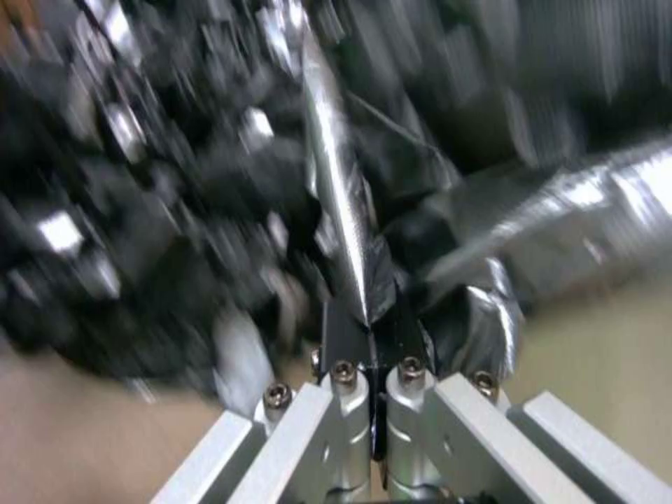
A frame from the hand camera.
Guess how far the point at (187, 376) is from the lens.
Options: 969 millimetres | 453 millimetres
453 millimetres
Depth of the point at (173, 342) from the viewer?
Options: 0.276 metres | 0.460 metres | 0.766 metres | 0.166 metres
0.460 metres
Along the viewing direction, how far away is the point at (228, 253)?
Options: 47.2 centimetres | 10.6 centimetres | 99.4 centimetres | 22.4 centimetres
47.2 centimetres
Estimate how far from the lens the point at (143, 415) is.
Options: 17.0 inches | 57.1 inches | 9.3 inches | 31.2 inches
17.0 inches
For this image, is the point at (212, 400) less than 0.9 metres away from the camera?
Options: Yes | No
Yes
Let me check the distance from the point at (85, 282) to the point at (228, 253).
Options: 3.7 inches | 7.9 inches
7.9 inches
